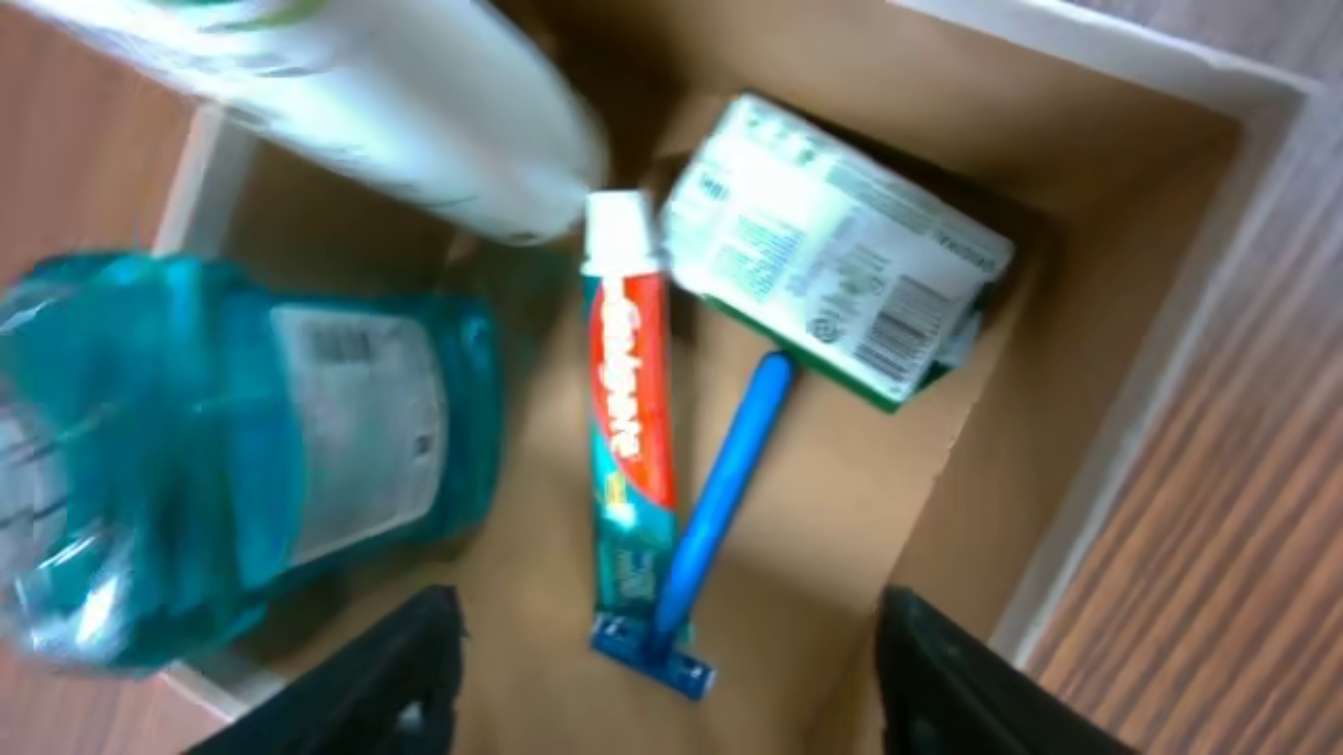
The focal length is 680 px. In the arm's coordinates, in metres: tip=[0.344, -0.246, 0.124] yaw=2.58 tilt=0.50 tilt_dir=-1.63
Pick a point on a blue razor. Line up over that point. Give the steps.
Blue razor: at (716, 504)
Going straight down, the gripper lands at: (772, 477)
Error right in the picture ≈ -0.015 m
Error up in the picture ≈ -0.007 m
Picture right, in the arm's axes = (cos(yaw), sin(yaw)) = (cos(2.58), sin(2.58)) = (-0.846, 0.533)
Picture up, in the arm's axes = (-sin(yaw), cos(yaw)) = (-0.533, -0.846)
Move = error right · picture right + error up · picture up = -0.015 · (-0.846, 0.533) + (-0.007) · (-0.533, -0.846) = (0.016, -0.002) m
Target = tip + move = (0.344, -0.246) + (0.016, -0.002) = (0.360, -0.248) m
Length of the move = √(0.016² + (-0.002)²) = 0.016 m
Lined up already (within 0.02 m)? 0.016 < 0.02, so yes
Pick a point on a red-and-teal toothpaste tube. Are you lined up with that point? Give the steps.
Red-and-teal toothpaste tube: at (628, 420)
Going straight down, the gripper lands at: (772, 477)
Error right in the picture ≈ -0.038 m
Error up in the picture ≈ 0.020 m
Picture right, in the arm's axes = (cos(yaw), sin(yaw)) = (cos(2.58), sin(2.58)) = (-0.846, 0.533)
Picture up, in the arm's axes = (-sin(yaw), cos(yaw)) = (-0.533, -0.846)
Move = error right · picture right + error up · picture up = -0.038 · (-0.846, 0.533) + 0.020 · (-0.533, -0.846) = (0.021, -0.037) m
Target = tip + move = (0.344, -0.246) + (0.021, -0.037) = (0.365, -0.283) m
Length of the move = √(0.021² + (-0.037)²) = 0.043 m
Lined up (within 0.02 m)? 0.043 ≥ 0.02, so no
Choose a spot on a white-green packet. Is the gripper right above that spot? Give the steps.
White-green packet: at (842, 250)
Going straight down, the gripper lands at: (772, 477)
Error right in the picture ≈ 0.022 m
Error up in the picture ≈ 0.068 m
Picture right, in the arm's axes = (cos(yaw), sin(yaw)) = (cos(2.58), sin(2.58)) = (-0.846, 0.533)
Picture up, in the arm's axes = (-sin(yaw), cos(yaw)) = (-0.533, -0.846)
Move = error right · picture right + error up · picture up = 0.022 · (-0.846, 0.533) + 0.068 · (-0.533, -0.846) = (-0.055, -0.046) m
Target = tip + move = (0.344, -0.246) + (-0.055, -0.046) = (0.289, -0.292) m
Length of the move = √((-0.055)² + (-0.046)²) = 0.072 m
Lined up (within 0.02 m)? 0.072 ≥ 0.02, so no
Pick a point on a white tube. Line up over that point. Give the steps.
White tube: at (359, 105)
Going straight down, the gripper lands at: (772, 477)
Error right in the picture ≈ -0.047 m
Error up in the picture ≈ 0.075 m
Picture right, in the arm's axes = (cos(yaw), sin(yaw)) = (cos(2.58), sin(2.58)) = (-0.846, 0.533)
Picture up, in the arm's axes = (-sin(yaw), cos(yaw)) = (-0.533, -0.846)
Move = error right · picture right + error up · picture up = -0.047 · (-0.846, 0.533) + 0.075 · (-0.533, -0.846) = (0.000, -0.089) m
Target = tip + move = (0.344, -0.246) + (0.000, -0.089) = (0.344, -0.335) m
Length of the move = √(0.000² + (-0.089)²) = 0.089 m
Lined up already (within 0.02 m)? 0.089 ≥ 0.02, so no
